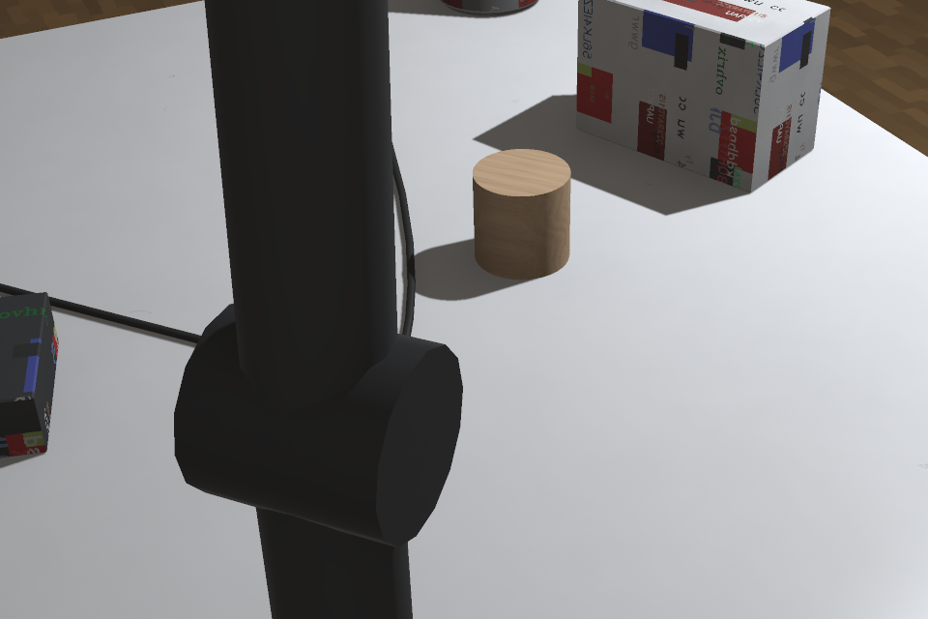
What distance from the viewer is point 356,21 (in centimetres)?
30.8

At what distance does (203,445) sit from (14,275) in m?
0.391

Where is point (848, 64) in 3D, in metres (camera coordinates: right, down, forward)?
(0.644, -0.411, 2.421)

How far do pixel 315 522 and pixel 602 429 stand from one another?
25.2cm

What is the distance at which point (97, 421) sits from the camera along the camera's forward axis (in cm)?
61.8

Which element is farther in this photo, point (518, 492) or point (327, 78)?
point (518, 492)

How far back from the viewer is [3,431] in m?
0.591

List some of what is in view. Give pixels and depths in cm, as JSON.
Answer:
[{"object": "box", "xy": [704, 81], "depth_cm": 75.0}]

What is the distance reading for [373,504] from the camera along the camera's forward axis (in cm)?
34.7

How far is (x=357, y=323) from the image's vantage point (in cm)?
34.3

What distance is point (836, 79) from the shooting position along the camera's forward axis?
2.374 metres

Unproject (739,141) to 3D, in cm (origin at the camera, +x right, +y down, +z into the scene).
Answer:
(14.3, -8.7, 75.2)

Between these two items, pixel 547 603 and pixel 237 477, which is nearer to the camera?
pixel 237 477

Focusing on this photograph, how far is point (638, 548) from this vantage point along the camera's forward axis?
54.4cm

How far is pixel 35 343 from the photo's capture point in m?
0.615

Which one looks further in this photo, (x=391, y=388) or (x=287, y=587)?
(x=287, y=587)

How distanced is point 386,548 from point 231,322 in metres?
0.073

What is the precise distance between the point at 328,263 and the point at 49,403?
329 millimetres
